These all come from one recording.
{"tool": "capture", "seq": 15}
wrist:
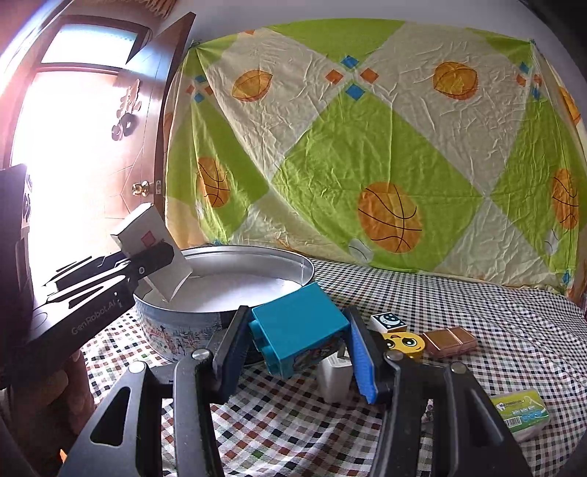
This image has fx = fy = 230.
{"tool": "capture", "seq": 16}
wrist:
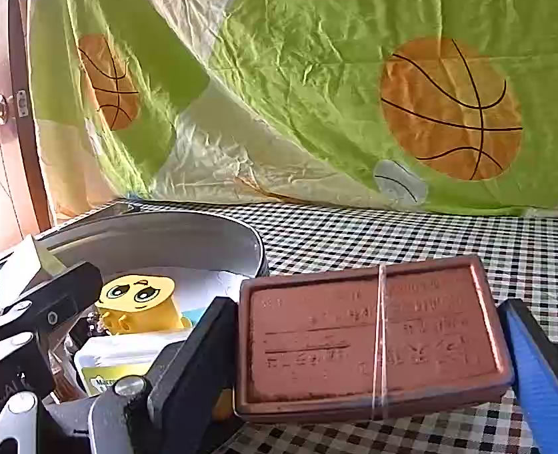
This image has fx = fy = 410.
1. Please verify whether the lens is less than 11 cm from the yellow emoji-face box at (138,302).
No
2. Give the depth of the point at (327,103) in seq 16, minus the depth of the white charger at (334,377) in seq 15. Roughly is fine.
30 cm
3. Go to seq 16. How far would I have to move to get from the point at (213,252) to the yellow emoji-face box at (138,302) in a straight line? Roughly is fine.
Around 15 cm
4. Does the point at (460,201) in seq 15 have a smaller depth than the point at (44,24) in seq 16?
Yes
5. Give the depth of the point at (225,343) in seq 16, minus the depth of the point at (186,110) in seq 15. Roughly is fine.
-52 cm
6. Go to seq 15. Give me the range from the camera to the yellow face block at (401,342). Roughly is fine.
Around 20 cm
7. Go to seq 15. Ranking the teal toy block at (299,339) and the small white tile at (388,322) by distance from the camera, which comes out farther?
The small white tile
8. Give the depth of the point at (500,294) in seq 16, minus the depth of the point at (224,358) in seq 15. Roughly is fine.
22 cm
